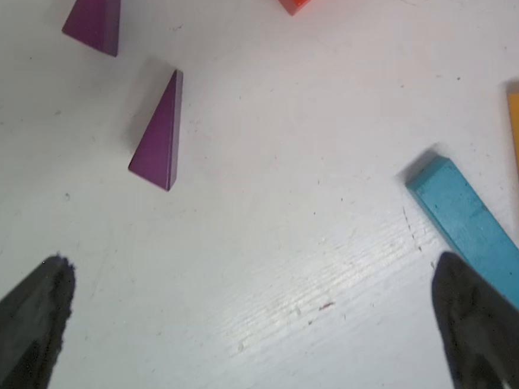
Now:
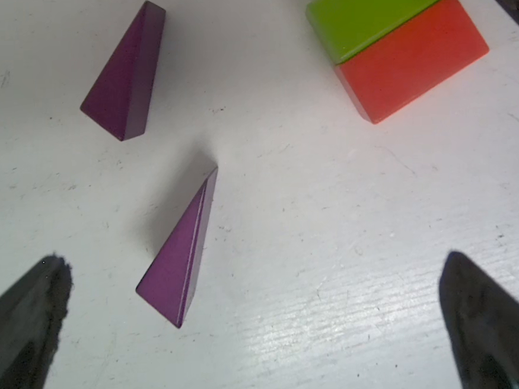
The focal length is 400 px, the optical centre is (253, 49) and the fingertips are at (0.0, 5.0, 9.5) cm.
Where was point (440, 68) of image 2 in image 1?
out of view
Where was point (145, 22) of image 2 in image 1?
out of view
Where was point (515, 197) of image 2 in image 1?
[408, 55]
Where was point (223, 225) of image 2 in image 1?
[193, 118]
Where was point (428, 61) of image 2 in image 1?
out of view
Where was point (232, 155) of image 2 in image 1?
[192, 61]
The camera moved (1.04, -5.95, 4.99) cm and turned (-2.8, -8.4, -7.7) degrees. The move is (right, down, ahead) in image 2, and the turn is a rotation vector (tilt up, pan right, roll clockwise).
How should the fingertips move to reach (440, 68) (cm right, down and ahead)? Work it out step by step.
In image 1: out of view, so can't triangulate
Depth ≈ 17.5 cm
Right of the camera = (x − centre x) × depth ÷ focal length = (440 − 253) × 17.5 ÷ 400 = 8.2 cm
Down from the camera = (y − centre y) × depth ÷ focal length = (68 − 49) × 17.5 ÷ 400 = 0.8 cm
From the fingertips = (right, down, depth) − fingertips = (8.2, 0.8, 17.5) − (0.0, 5.0, 9.5) = (8.2, -4.2, 8.0) cm
Between the fingers? no
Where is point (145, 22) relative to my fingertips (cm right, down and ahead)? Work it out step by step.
In image 1: out of view, so can't triangulate
Depth ≈ 19.3 cm
Right of the camera = (x − centre x) × depth ÷ focal length = (145 − 253) × 19.3 ÷ 400 = -5.2 cm
Down from the camera = (y − centre y) × depth ÷ focal length = (22 − 49) × 19.3 ÷ 400 = -1.3 cm
From the fingertips = (right, down, depth) − fingertips = (-5.2, -1.3, 19.3) − (0.0, 5.0, 9.5) = (-5.2, -6.3, 9.8) cm
Between the fingers? no
